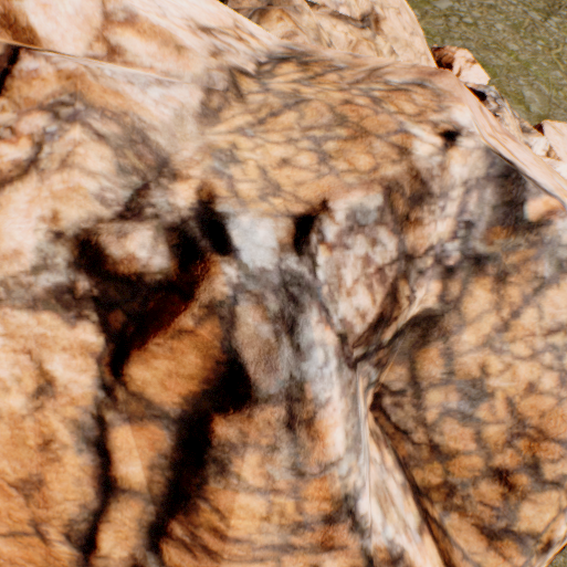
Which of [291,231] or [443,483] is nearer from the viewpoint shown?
[291,231]

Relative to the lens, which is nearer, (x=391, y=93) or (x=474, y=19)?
(x=391, y=93)

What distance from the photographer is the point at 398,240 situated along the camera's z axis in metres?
3.61

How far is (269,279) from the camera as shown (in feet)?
9.66

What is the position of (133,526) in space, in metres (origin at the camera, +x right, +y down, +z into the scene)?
(-1.50, 2.43, 3.44)

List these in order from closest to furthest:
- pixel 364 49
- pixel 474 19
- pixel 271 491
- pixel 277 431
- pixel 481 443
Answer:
1. pixel 277 431
2. pixel 271 491
3. pixel 481 443
4. pixel 364 49
5. pixel 474 19

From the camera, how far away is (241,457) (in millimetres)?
2865

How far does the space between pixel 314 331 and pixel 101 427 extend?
2202 millimetres

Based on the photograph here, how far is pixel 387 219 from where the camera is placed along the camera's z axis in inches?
137

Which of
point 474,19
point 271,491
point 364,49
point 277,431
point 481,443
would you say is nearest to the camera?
point 277,431

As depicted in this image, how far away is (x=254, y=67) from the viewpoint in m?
4.54

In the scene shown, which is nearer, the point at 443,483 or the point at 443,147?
the point at 443,147

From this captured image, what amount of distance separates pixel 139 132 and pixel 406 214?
2.69m

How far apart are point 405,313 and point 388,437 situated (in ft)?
5.28

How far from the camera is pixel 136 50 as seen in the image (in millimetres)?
3910

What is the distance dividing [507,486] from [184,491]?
360 cm

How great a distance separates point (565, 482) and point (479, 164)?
145 inches

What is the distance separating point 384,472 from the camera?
396 cm

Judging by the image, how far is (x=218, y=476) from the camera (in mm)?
3004

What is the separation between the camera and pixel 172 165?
3.48 meters

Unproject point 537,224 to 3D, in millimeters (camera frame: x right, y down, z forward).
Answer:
(2746, -623, 3807)

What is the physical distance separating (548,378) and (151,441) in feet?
14.0

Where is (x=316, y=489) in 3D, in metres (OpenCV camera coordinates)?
(0.29, 1.79, 2.97)
